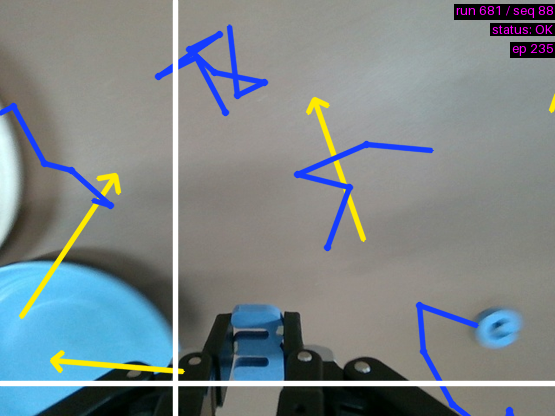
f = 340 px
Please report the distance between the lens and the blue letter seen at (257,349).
Roughly 5.7 inches.

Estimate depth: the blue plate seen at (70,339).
Roughly 10.7 inches.

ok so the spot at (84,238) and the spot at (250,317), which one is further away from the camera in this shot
The spot at (84,238).

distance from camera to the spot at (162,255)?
Roughly 10.4 inches.

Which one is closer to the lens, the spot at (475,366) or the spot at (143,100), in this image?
The spot at (143,100).

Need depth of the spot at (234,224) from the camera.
Roughly 10.3 inches.

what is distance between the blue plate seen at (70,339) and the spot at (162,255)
Roughly 4.1 inches.

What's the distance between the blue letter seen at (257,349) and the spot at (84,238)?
Roughly 7.4 inches.

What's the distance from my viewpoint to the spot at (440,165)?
Roughly 10.0 inches.

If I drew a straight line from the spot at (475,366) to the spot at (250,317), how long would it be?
Roughly 9.8 inches.

